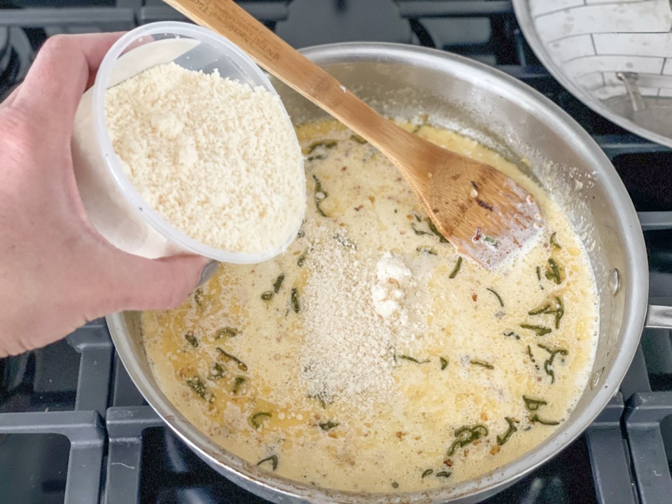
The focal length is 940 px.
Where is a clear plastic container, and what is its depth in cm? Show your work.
Location: (106, 165)
Endpoints: (128, 251), (170, 21)
Apparent size = sqrt((170 - 128)**2 + (251 - 21)**2) = 234 px
Physical size ~ 11.0 cm
Distance from the camera = focal length * physical size / apparent size = 940 * 11.0 / 234 = 44.2 cm
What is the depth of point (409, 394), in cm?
54.9
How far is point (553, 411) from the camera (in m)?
0.552
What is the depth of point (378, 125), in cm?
58.1
